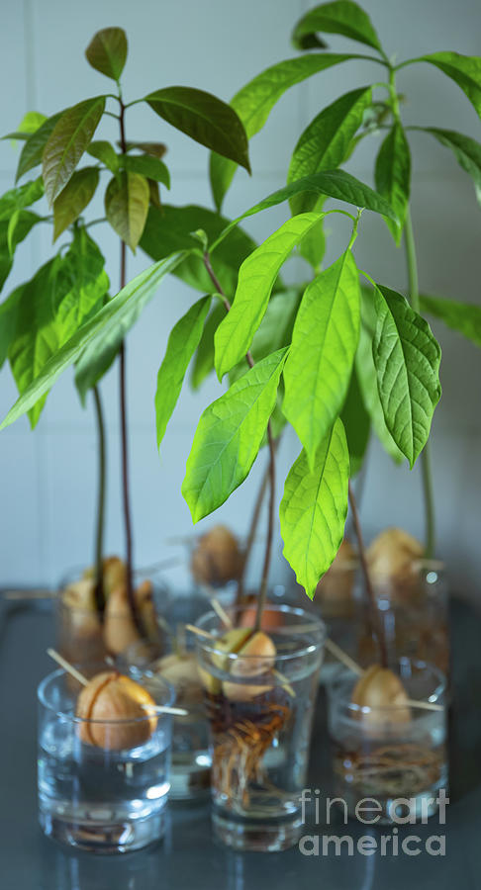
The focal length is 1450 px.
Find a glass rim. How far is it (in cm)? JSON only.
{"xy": [88, 719], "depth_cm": 79.2}
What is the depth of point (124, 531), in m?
1.134
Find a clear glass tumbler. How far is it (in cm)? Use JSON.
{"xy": [259, 724], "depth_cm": 80.4}
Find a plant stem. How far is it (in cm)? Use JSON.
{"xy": [123, 431], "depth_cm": 88.2}
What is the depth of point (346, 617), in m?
1.048
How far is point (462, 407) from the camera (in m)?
1.116
